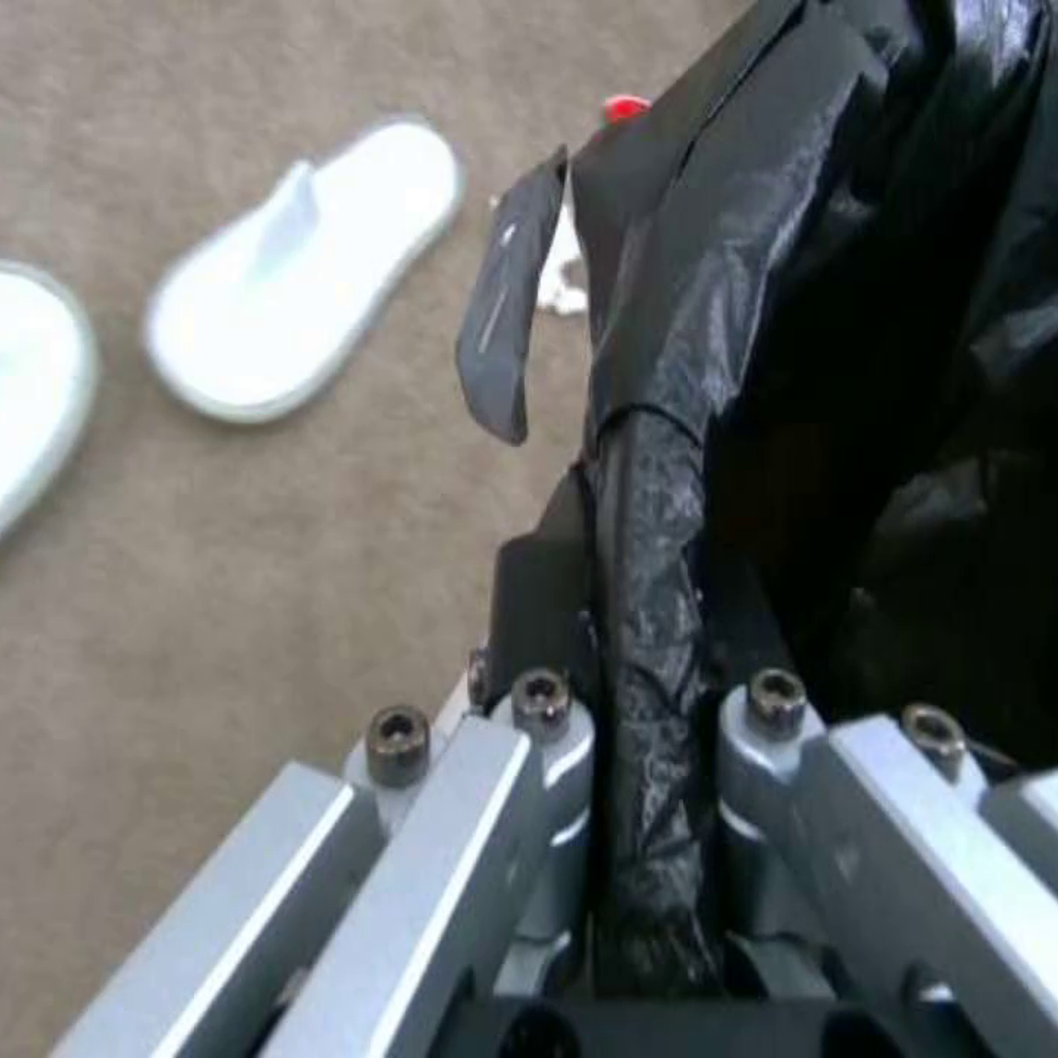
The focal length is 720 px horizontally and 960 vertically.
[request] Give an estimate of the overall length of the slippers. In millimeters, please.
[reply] About 261 mm
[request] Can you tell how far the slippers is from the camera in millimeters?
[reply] About 458 mm
